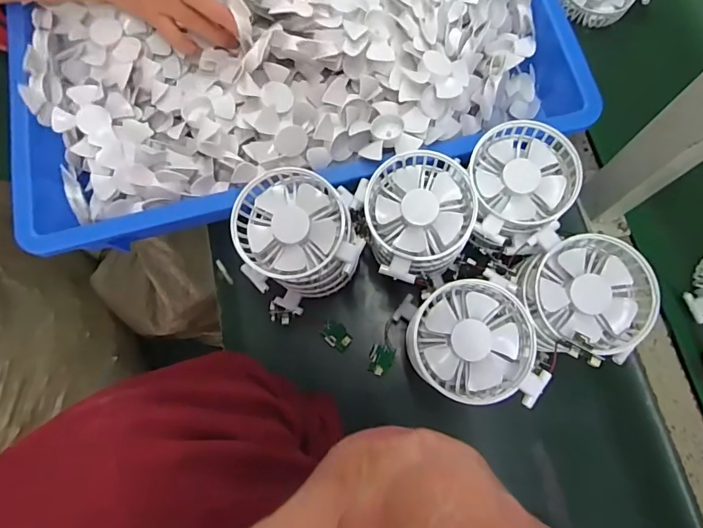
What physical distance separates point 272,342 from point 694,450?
0.42m

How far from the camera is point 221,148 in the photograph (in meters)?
0.44

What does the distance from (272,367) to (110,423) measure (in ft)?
0.97

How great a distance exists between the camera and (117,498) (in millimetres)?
153

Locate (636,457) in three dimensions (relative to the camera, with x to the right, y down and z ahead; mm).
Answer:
(264, 178, 412)

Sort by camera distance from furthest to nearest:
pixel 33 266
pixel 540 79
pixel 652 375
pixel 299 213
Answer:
pixel 33 266, pixel 540 79, pixel 652 375, pixel 299 213

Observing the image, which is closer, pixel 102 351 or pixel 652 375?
pixel 652 375

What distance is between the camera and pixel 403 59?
44.3 centimetres

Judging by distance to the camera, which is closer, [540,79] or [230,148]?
[230,148]

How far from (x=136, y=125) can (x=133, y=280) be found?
0.59 m

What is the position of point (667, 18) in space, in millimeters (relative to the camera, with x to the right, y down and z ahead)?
(376, -293, 503)

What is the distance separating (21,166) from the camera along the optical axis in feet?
1.48

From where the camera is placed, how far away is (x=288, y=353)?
0.47 meters

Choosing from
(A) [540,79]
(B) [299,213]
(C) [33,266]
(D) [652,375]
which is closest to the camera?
(B) [299,213]

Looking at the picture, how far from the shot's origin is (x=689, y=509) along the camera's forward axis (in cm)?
39.2

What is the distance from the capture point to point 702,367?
43.3 centimetres

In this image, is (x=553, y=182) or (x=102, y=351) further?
(x=102, y=351)

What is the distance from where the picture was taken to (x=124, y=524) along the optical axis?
151mm

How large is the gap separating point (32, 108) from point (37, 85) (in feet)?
0.11

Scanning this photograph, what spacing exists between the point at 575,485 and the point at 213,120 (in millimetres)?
492

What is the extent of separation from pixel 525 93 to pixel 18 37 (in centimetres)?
54.4

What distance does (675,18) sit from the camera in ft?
1.62

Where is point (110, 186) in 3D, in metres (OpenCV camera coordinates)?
(-0.243, -0.079, 0.466)
